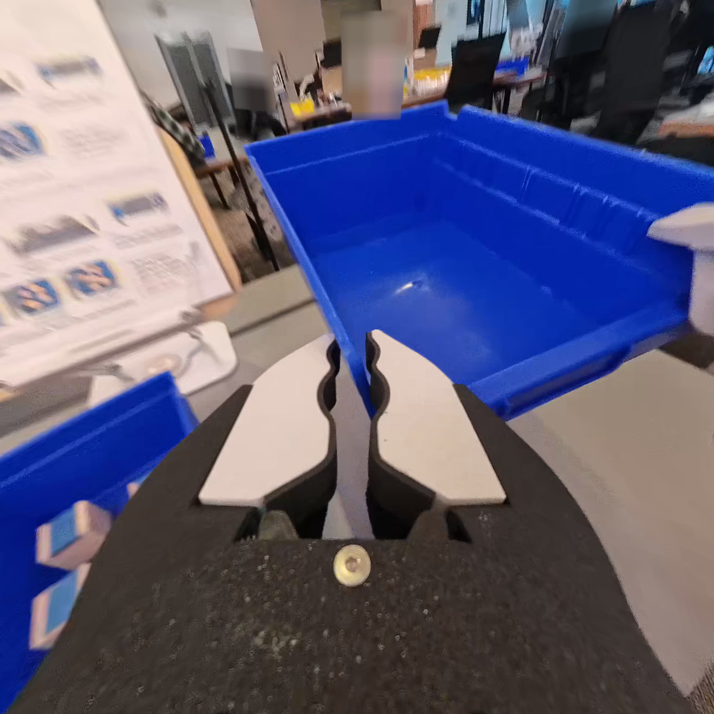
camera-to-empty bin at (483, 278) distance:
0.271m
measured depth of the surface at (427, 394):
0.091m
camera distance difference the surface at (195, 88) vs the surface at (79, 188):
0.949m
